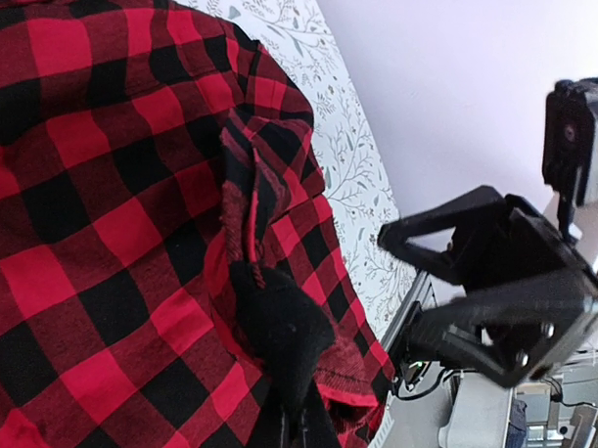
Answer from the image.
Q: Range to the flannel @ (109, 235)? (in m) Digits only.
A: 0.200
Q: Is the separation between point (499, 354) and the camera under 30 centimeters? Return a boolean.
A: true
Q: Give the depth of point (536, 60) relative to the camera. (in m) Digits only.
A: 0.431
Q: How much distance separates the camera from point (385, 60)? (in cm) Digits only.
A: 58.2
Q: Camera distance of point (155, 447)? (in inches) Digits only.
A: 7.0
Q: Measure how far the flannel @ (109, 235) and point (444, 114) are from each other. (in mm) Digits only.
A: 579
